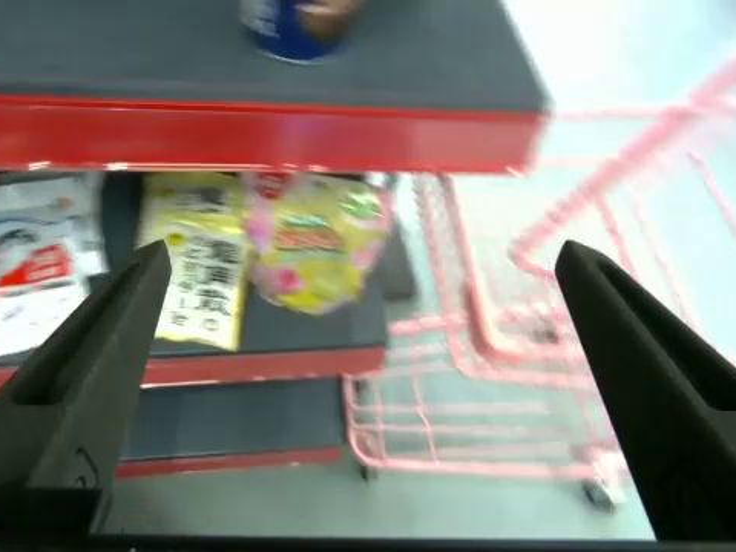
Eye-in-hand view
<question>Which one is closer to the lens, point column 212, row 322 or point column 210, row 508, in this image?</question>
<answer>Looks like point column 212, row 322.</answer>
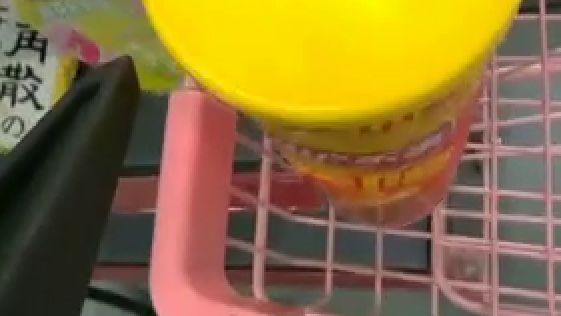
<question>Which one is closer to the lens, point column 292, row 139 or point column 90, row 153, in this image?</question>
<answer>Looks like point column 90, row 153.</answer>
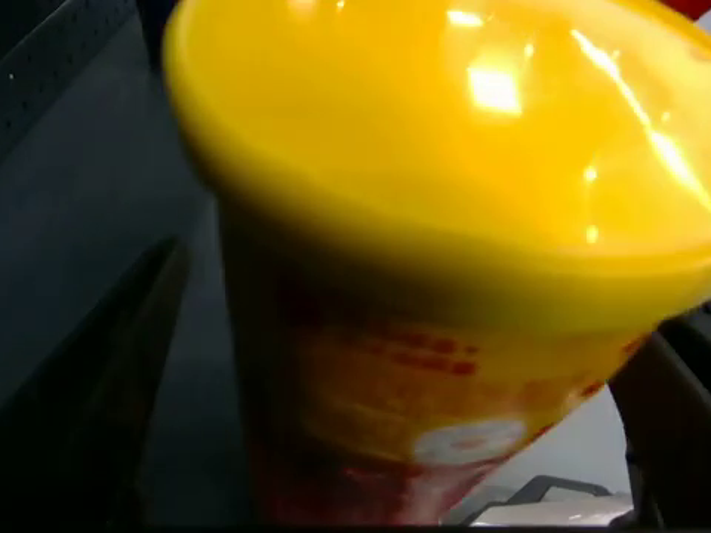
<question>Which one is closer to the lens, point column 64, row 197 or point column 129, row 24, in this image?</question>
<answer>Looks like point column 64, row 197.</answer>
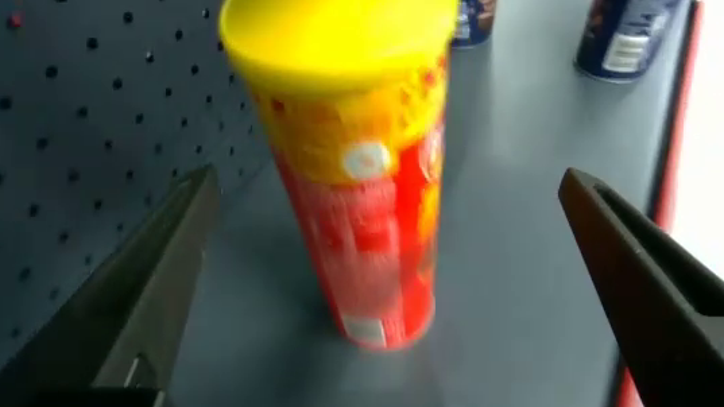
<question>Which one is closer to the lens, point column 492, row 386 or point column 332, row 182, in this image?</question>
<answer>Looks like point column 332, row 182.</answer>
